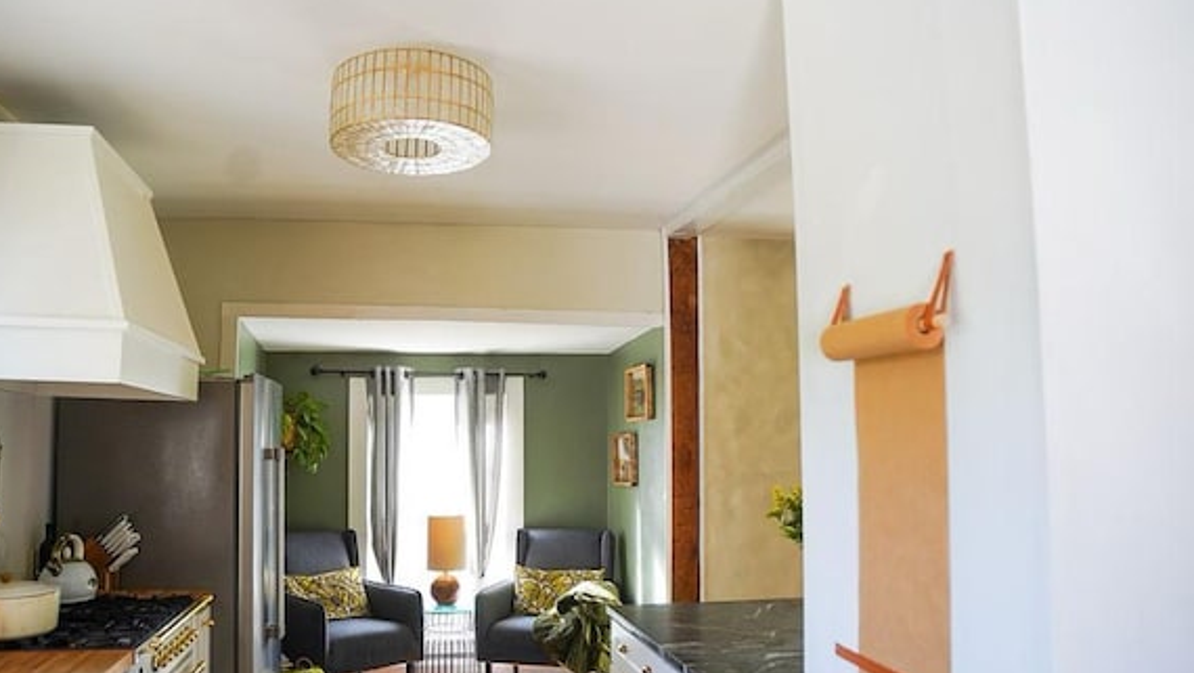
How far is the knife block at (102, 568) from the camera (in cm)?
360.5
